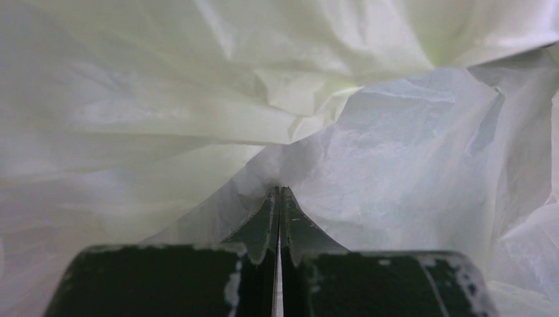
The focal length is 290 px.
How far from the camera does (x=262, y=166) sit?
159 mm

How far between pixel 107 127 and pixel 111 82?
0.078 feet

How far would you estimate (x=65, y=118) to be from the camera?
0.459 feet

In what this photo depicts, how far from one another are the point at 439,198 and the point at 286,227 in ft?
0.47

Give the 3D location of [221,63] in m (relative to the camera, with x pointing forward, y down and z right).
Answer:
(0.151, -0.051, -0.033)

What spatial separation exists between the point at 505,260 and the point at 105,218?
265 millimetres

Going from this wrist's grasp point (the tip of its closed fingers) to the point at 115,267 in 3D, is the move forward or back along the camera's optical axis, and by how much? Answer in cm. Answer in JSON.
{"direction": "back", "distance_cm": 11.7}

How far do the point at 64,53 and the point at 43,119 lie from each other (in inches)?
1.33

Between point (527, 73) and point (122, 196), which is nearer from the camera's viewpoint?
point (122, 196)

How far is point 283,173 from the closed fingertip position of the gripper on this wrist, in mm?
17

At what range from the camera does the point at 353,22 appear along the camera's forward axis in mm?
155

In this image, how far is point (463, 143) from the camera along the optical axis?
7.52 inches

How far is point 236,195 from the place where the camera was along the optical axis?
15.8 centimetres

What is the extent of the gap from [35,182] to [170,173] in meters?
0.06

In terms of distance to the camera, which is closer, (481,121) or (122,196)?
(122,196)

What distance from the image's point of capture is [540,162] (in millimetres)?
204

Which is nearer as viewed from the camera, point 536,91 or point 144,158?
point 144,158

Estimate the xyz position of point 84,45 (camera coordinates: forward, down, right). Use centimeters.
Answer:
(14.0, -5.7, -9.9)

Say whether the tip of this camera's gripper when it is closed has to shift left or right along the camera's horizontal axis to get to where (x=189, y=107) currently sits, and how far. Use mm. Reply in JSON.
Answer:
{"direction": "left", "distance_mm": 48}

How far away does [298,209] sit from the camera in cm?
11.3

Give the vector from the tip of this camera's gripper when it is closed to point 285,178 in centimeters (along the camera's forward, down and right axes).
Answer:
(1.3, -0.8, 0.3)

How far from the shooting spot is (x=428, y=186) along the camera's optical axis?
190 mm

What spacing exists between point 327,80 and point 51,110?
0.14 metres

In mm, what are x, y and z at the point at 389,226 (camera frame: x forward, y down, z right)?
(186, 44, 69)

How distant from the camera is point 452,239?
19.6 cm
